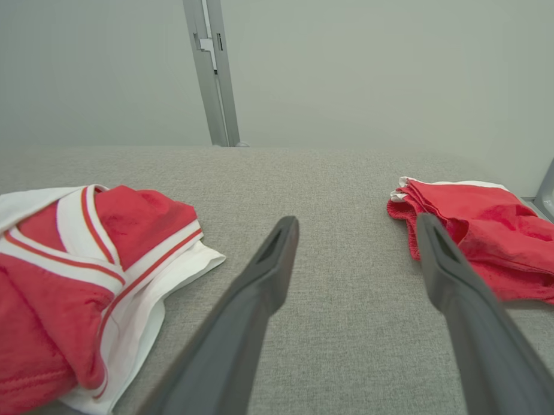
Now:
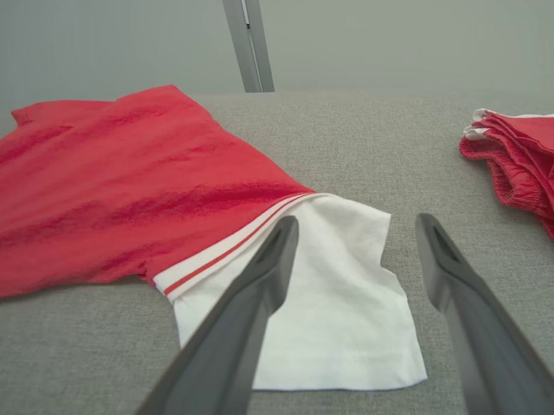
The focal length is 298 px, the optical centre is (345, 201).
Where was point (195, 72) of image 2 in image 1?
[163, 121]
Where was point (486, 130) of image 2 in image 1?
[404, 196]
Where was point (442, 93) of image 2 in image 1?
[383, 156]
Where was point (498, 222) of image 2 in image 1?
[409, 273]
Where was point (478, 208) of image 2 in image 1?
[395, 261]
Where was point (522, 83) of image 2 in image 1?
[463, 143]
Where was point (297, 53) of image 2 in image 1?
[263, 109]
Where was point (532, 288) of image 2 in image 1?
[429, 330]
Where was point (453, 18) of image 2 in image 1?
[401, 88]
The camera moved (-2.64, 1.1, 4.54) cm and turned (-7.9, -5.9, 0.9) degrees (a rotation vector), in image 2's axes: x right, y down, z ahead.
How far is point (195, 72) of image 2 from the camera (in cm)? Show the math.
In image 1: (163, 121)
Lens distortion: small
With the camera's turn undone = (163, 121) rotated by (7.9, 5.9, -0.9) degrees = (194, 84)
Shift in y = 84 - 72 = 12 px
Pixels from centre = 84 - 201 = -117 px
Depth = (focal length · move down - pixels from centre · move ahead) / shift = (298 · 1.1 - (-117) · 4.54) / 12 = (327.8 - (-531.18)) / 12 = 858.98 / 12 = 71.6 cm
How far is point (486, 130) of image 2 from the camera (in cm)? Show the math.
In image 1: (404, 196)
Lens distortion: small
With the camera's turn undone = (404, 196) rotated by (7.9, 5.9, -0.9) degrees = (437, 153)
Shift in x = 437 - 486 = -49 px
Pixels from centre = 437 - 345 = 92 px
Depth = (focal length · move right - pixels from centre · move ahead) / shift = (298 · (-2.64) - 92 · 4.54) / (-49) = (-786.72 - 417.68) / (-49) = -1204.4 / (-49) = 24.6 cm
